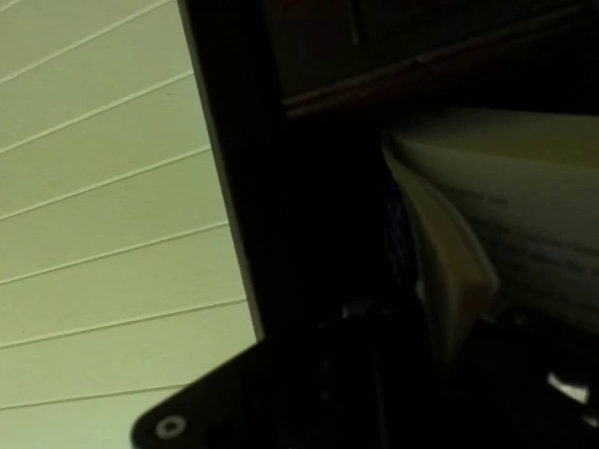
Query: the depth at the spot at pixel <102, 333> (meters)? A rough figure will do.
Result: 0.54 meters
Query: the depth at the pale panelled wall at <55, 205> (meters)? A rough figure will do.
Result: 0.55 meters
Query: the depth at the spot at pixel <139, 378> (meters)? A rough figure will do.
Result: 0.52 meters
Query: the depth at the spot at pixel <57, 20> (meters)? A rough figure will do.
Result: 0.54 meters
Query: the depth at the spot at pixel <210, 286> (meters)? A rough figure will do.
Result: 0.49 meters
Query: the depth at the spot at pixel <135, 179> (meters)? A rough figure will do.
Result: 0.51 meters
